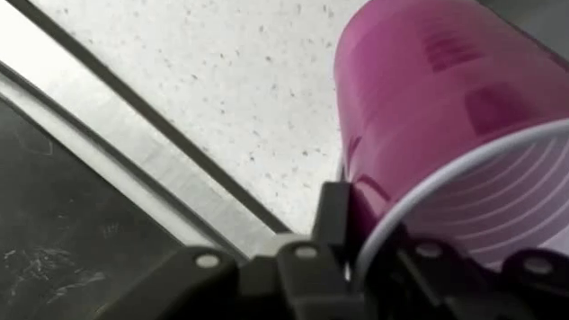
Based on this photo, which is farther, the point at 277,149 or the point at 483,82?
the point at 277,149

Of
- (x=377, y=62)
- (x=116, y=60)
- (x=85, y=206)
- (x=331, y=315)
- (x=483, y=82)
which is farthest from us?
(x=85, y=206)

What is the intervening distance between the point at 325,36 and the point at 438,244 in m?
0.190

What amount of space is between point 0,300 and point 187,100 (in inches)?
12.93

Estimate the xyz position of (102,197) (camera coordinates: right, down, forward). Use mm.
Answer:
(-141, 29, 495)

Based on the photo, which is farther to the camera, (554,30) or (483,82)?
(554,30)

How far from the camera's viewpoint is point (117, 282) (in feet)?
1.769

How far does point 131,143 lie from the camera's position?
32.9 centimetres

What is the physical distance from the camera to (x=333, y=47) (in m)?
0.311

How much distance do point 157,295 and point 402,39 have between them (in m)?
0.117

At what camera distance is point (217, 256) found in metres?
0.127

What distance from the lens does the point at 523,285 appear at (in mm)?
119

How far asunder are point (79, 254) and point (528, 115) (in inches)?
17.74

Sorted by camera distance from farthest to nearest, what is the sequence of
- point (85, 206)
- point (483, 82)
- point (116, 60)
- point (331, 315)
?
point (85, 206), point (116, 60), point (483, 82), point (331, 315)

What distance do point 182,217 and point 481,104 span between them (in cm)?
23.6

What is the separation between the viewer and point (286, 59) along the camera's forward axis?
31.3cm

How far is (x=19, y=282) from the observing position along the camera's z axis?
0.532 m

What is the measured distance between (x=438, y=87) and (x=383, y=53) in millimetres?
42

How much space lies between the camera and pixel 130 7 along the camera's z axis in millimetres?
296

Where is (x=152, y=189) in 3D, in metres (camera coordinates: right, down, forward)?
(-0.071, 0.016, 0.345)

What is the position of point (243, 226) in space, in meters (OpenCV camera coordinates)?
(-0.023, 0.036, 0.356)

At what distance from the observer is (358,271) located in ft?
0.457

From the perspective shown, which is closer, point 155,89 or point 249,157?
point 155,89
